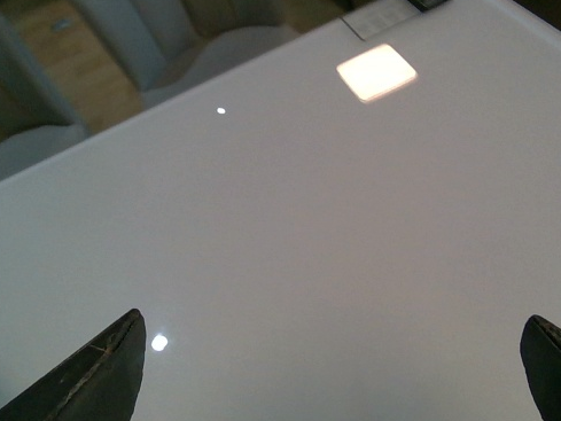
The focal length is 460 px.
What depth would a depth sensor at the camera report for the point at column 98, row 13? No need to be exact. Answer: 1.02 meters.
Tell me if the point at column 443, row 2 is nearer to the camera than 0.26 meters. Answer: No.
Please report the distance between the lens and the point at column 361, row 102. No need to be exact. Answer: 0.56 meters.
